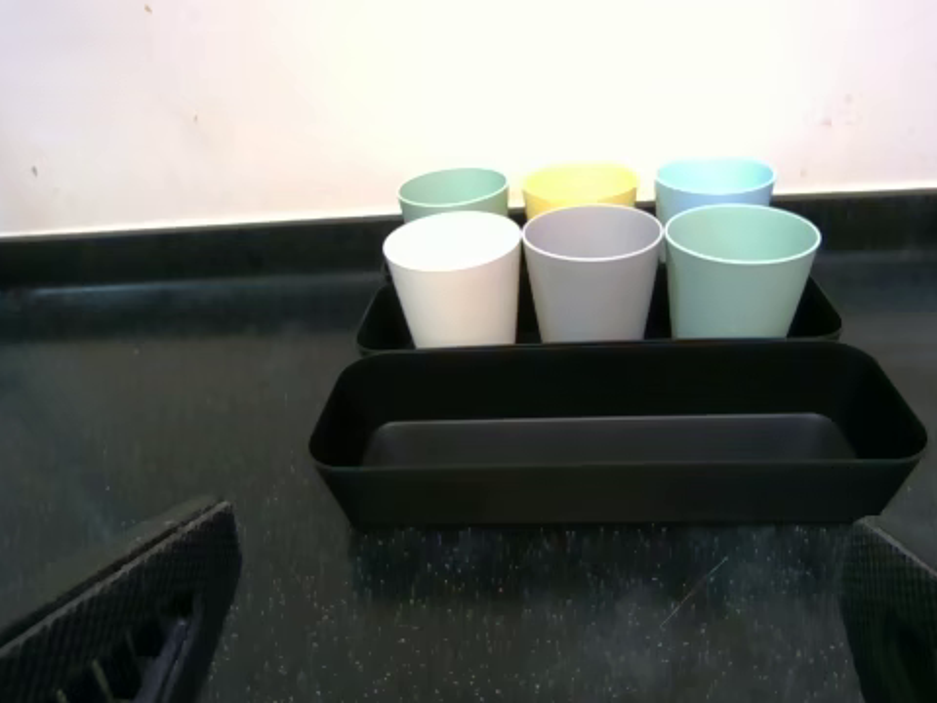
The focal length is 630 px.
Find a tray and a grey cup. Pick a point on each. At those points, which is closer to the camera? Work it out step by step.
Tray: pixel (760, 430), depth ≈ 32.1 cm
Grey cup: pixel (590, 243), depth ≈ 36.4 cm
Comparison: 32.1 < 36.4
Answer: tray
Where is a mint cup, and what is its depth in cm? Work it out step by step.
Pixel: (721, 266)
Edges: (668, 271), (809, 271)
Apparent size = 809 − 668 = 141 px
Physical size ≈ 6.5 cm
Depth = focal length × physical size / apparent size = 630 × 6.5 / 141 = 29.0 cm
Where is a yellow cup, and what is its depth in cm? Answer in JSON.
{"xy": [572, 184], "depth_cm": 41.9}
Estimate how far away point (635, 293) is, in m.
0.323
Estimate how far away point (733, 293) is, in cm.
30.2
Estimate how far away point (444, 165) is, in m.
0.471
